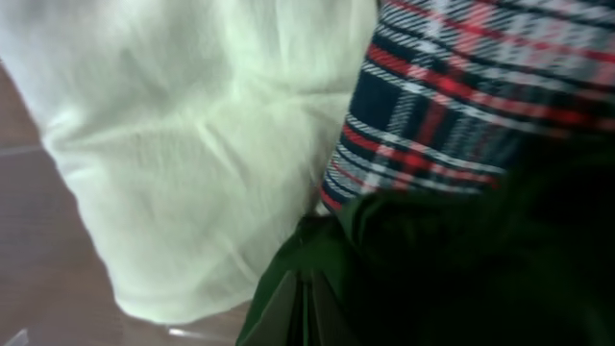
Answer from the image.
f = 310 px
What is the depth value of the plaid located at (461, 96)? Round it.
Estimated at 0.11 m.
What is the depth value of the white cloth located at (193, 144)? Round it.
Estimated at 0.15 m.
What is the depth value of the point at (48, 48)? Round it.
Estimated at 0.12 m.
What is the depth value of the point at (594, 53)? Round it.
Estimated at 0.09 m.
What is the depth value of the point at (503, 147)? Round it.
Estimated at 0.11 m.
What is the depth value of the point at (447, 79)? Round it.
Estimated at 0.11 m.
